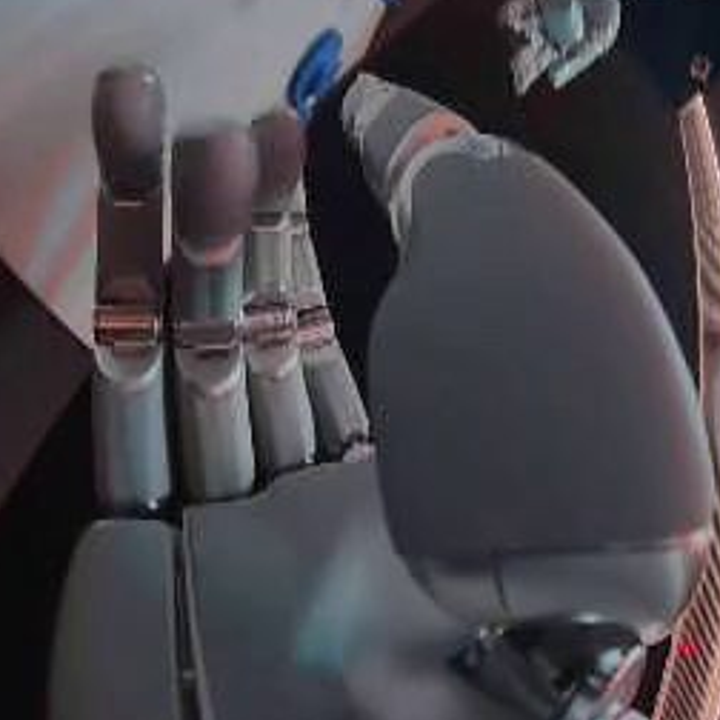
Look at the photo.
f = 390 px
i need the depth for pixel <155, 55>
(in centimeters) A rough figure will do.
~12 cm

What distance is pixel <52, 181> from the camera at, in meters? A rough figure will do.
~0.11 m

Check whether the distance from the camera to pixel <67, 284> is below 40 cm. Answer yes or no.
yes

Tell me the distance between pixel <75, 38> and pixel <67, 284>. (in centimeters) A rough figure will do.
~12 cm

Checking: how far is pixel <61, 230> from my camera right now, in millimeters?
~138 mm

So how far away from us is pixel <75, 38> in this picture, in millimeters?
~82 mm

